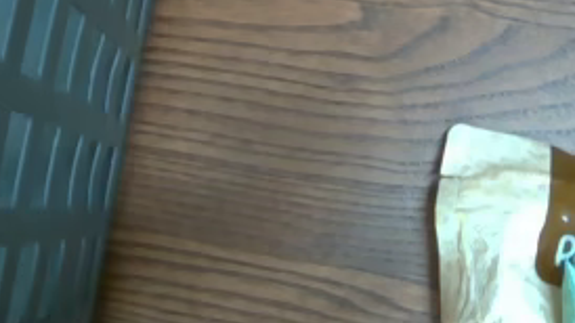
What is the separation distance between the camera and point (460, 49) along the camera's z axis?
310 mm

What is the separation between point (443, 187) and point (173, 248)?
12.6 centimetres

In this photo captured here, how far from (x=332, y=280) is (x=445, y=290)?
0.051 meters

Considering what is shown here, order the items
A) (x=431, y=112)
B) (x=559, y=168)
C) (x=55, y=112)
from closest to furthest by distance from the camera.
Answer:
1. (x=55, y=112)
2. (x=559, y=168)
3. (x=431, y=112)

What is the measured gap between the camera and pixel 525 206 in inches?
10.84

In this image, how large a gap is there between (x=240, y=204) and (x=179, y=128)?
0.046m

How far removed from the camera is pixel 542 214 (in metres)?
0.275

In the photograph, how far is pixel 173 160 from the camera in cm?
32.2

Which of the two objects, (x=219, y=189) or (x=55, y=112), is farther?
(x=219, y=189)

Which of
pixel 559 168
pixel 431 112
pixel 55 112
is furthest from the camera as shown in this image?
pixel 431 112

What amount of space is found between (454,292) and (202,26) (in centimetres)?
16.7

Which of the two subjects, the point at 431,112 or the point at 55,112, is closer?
the point at 55,112

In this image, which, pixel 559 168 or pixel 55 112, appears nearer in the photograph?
pixel 55 112

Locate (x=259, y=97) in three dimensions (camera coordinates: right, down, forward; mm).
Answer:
(-13, -30, 320)

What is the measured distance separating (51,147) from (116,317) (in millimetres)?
137

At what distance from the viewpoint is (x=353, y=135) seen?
313 mm

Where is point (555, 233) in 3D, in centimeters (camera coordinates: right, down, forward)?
(10.6, 2.9, 27.4)

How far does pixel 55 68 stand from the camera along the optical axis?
199mm

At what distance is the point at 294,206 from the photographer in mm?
314

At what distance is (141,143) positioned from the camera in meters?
0.325

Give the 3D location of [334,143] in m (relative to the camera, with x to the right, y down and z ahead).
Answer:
(0.021, -0.008, 0.314)

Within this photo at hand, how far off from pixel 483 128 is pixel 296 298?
0.371ft

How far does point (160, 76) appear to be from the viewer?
0.327 meters
